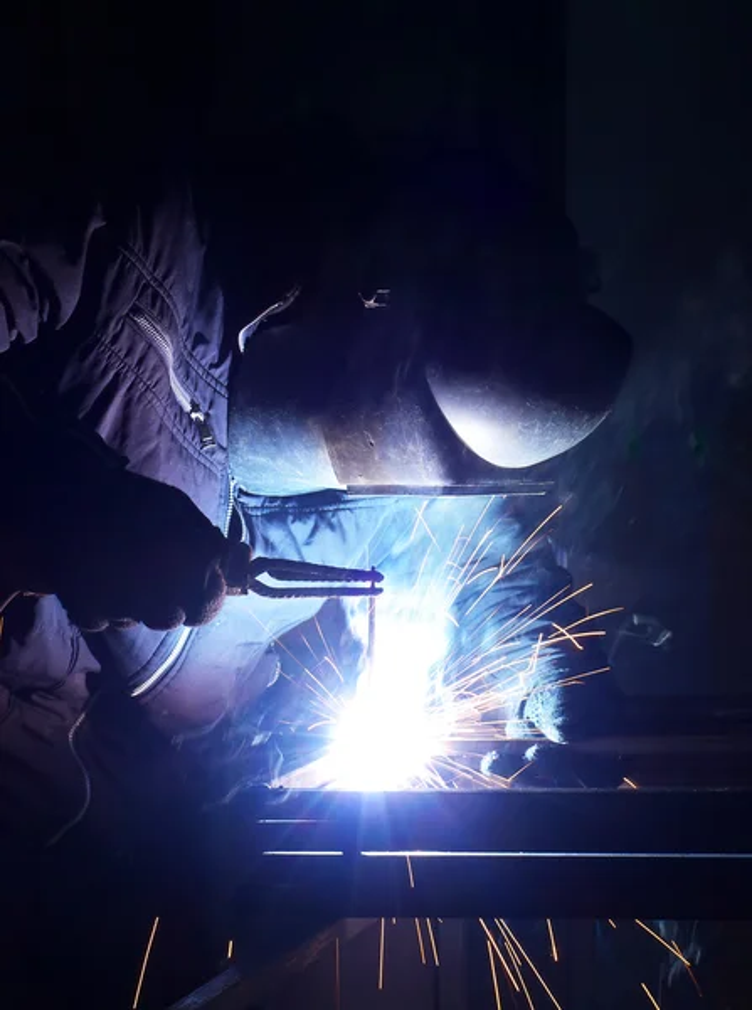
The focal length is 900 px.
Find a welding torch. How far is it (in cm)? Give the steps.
Pixel: (295, 578)
Edges: (224, 571), (381, 588)
Size in the image = sqrt((381 - 224)**2 + (588 - 571)**2) = 158 px
True size ~ 11.6 cm
Depth = focal length * true size / size in the image = 900 * 11.6 / 158 = 66.1 cm
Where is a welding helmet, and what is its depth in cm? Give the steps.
Pixel: (428, 352)
Edges: (229, 440), (579, 281)
Size in the image = sqrt((579 - 229)**2 + (440 - 281)**2) = 384 px
True size ~ 34.7 cm
Depth = focal length * true size / size in the image = 900 * 34.7 / 384 = 81.3 cm
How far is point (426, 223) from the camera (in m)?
0.806
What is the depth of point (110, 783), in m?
0.809
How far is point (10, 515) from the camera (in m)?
0.569
